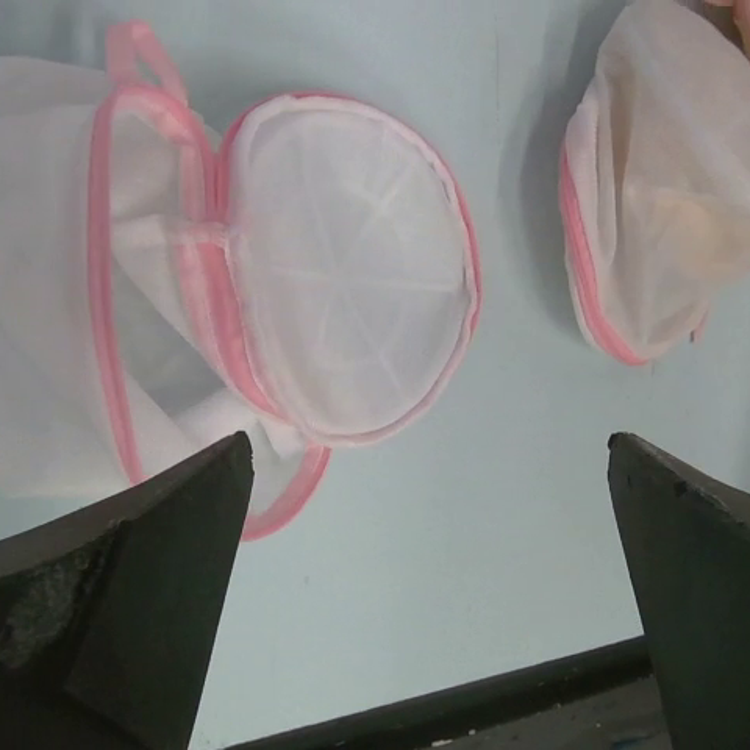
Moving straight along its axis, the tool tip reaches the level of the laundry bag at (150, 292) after eighty-eight millimetres.
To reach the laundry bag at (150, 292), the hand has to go left.
